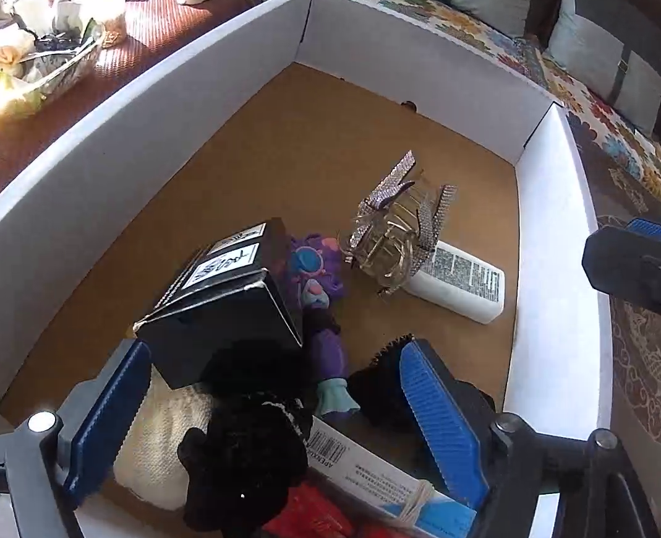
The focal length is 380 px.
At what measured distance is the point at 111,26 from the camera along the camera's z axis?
433 millimetres

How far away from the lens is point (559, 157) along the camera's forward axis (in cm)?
29.5

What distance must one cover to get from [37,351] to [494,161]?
460mm

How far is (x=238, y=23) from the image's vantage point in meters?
0.24

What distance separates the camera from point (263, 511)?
12.3 centimetres

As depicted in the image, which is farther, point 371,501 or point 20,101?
point 20,101

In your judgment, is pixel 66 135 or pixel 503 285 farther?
pixel 503 285

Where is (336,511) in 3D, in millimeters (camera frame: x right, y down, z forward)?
(7, 114, 154)

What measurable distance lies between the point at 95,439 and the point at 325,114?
351 mm

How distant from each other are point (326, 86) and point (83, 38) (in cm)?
35.9

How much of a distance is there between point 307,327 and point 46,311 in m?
0.16

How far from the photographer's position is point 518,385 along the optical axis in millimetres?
242

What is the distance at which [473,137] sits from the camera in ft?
1.32

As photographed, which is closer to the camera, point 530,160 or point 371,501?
point 371,501

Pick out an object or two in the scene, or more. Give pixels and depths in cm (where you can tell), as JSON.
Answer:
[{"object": "glittery clear hair clip", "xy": [390, 223]}, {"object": "jar", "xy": [102, 0], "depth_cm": 38.4}, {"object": "purple toy", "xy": [313, 272], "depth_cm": 23.7}, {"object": "white cardboard box", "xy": [109, 148], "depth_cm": 17.3}, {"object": "toothpaste box", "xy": [381, 486], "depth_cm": 16.0}, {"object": "black carton", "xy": [220, 303], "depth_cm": 13.9}]

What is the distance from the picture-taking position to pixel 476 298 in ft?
0.87

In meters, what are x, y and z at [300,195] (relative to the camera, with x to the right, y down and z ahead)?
(-0.023, -0.057, 0.292)

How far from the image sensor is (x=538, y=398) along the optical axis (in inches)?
8.21
